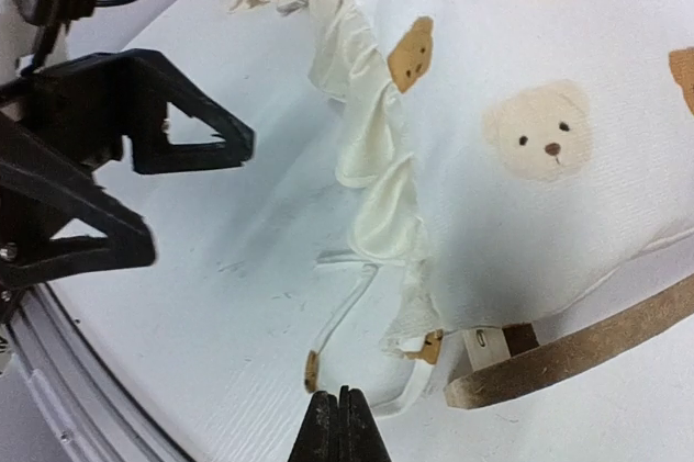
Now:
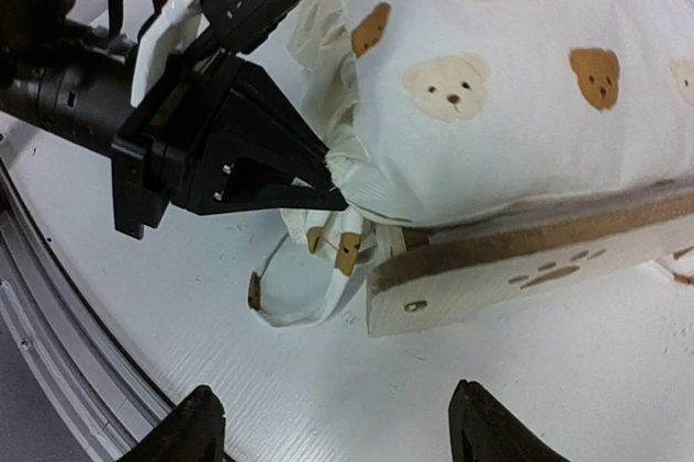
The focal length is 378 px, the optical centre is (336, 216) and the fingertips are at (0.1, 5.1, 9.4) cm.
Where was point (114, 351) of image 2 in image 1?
[166, 447]
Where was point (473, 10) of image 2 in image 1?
[542, 13]
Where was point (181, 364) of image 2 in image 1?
[241, 455]
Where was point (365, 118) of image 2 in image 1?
[434, 191]
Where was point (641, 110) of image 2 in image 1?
out of view
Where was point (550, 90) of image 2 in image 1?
[658, 114]
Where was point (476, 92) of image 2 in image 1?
[577, 134]
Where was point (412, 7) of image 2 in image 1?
[462, 19]
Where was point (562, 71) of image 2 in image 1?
[666, 85]
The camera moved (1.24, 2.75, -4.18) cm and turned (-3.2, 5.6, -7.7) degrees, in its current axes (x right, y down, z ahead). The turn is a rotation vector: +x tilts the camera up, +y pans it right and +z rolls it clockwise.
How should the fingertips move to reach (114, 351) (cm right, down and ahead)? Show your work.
Same point in image 1: (166, 447)
Lens distortion: too large to triangulate
Depth ≈ 26.6 cm
Right of the camera ≈ -18.6 cm
Down from the camera ≈ 11.4 cm
Offset = (right, down, depth) − fingertips = (-18.6, 11.4, 26.6) − (0.1, 5.1, 9.4) = (-18.7, 6.3, 17.2) cm
Between the fingers? no
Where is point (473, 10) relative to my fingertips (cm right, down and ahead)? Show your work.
Same point in image 1: (542, 13)
Lens distortion: too large to triangulate
Depth ≈ 15.9 cm
Right of the camera ≈ 6.8 cm
Down from the camera ≈ -10.2 cm
Offset = (right, down, depth) − fingertips = (6.8, -10.2, 15.9) − (0.1, 5.1, 9.4) = (6.7, -15.3, 6.5) cm
Between the fingers? no
